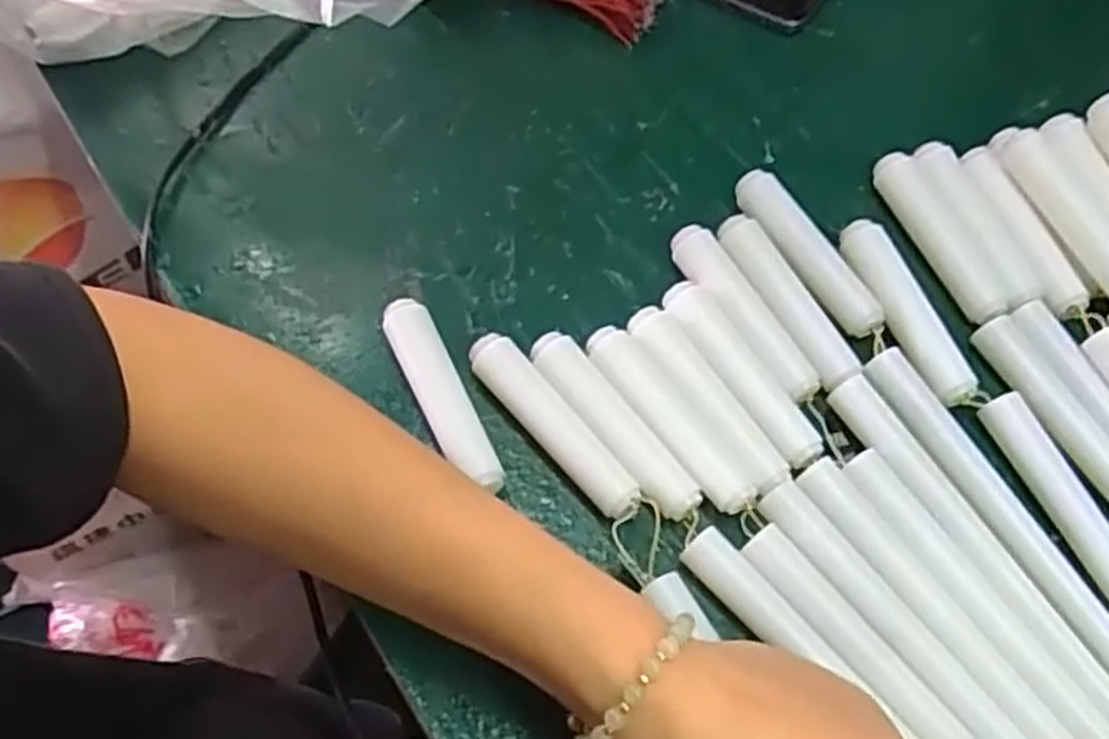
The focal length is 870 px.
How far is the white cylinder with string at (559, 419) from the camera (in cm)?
33.8
